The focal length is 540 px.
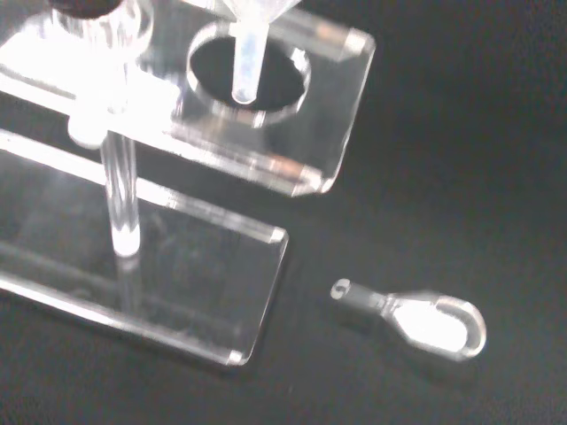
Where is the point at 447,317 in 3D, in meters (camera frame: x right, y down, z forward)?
(0.112, 0.072, 0.375)

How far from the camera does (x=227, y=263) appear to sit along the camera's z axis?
36.9 centimetres

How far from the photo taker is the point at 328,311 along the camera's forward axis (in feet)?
1.208

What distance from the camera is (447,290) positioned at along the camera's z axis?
0.396 meters

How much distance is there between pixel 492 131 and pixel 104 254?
345 mm

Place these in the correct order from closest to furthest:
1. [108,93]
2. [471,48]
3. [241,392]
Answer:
[108,93], [241,392], [471,48]

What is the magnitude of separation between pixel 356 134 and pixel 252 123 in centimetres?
26.9

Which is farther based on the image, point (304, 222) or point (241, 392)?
point (304, 222)

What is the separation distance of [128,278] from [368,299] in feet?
0.530

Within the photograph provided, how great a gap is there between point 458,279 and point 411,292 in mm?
41

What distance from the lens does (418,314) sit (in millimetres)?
371

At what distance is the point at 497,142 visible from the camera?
1.581 ft

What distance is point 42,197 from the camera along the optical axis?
1.197 ft

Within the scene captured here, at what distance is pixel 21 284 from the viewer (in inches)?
13.14

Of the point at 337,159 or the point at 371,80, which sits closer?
the point at 337,159

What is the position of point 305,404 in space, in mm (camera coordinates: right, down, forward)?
(12, 118, 335)

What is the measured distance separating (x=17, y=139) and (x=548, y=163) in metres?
0.432

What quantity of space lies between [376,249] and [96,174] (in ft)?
0.682

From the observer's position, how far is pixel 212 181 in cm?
40.0

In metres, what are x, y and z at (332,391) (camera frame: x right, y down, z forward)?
(0.029, 0.113, 0.342)

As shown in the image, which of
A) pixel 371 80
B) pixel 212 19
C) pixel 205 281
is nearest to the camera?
pixel 212 19

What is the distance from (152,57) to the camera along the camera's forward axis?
203 mm

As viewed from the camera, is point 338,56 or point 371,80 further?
point 371,80
